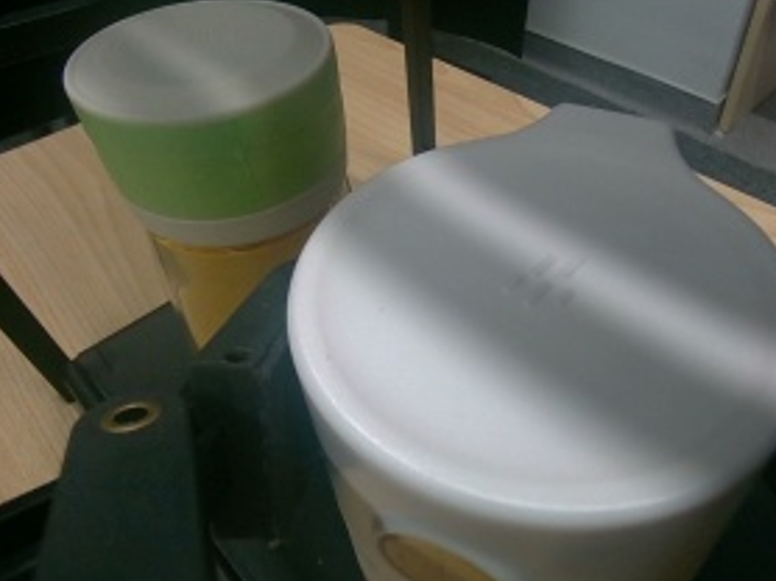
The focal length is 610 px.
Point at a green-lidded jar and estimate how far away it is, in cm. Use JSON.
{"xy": [207, 127], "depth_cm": 12.0}
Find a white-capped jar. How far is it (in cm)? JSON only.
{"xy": [551, 333], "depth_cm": 7.3}
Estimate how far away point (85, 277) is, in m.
0.323
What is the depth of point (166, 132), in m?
0.119
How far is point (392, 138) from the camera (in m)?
0.412
